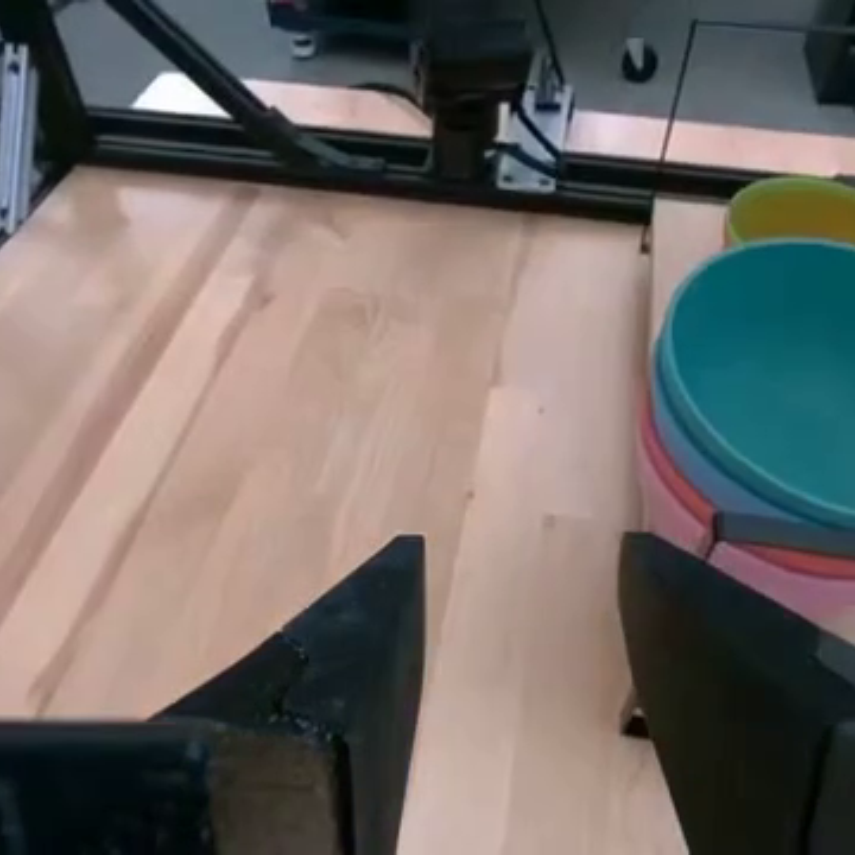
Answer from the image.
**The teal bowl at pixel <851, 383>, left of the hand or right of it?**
Right for the teal bowl at pixel <851, 383>.

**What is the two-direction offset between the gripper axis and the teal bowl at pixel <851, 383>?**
Move the gripper 18.4 cm right and 5.0 cm down.

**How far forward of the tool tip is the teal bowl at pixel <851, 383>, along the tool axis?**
25.7 cm forward.

